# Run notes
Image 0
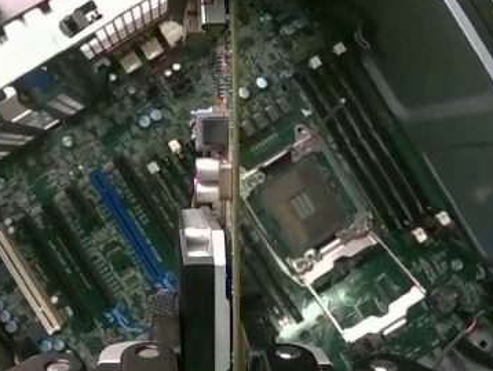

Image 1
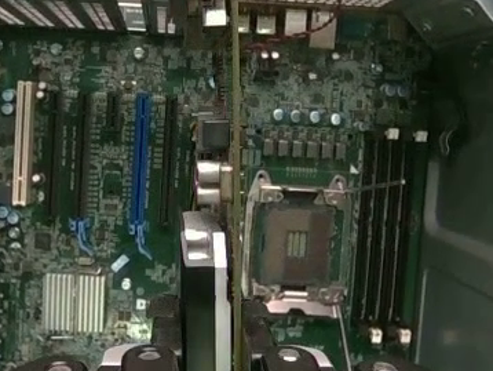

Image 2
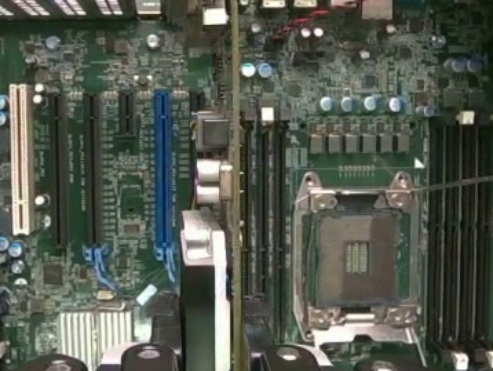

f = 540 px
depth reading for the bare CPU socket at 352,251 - 13.3 inches
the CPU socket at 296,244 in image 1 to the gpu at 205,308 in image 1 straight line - 10.8 inches
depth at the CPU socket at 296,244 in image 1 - 15.8 inches
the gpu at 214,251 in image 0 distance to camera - 5.5 inches
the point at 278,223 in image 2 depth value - 12.9 inches
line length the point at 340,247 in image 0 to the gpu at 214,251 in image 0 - 10.9 inches
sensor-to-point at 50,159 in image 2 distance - 12.0 inches
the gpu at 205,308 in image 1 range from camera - 5.2 inches
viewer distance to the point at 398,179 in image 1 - 16.0 inches
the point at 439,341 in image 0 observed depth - 16.8 inches
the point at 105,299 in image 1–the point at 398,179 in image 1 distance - 9.0 inches
